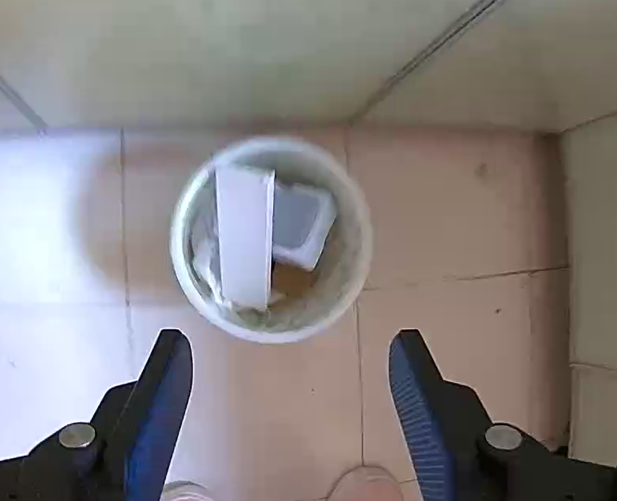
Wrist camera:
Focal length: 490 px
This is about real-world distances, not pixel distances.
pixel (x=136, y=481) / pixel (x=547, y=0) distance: 33 cm
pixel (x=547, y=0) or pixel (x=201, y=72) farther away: pixel (x=201, y=72)
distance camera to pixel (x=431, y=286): 60 cm
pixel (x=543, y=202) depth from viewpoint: 65 cm
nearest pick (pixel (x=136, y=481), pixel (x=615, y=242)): pixel (x=136, y=481)
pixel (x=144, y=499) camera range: 7 cm
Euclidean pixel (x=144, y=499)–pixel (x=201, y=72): 37 cm
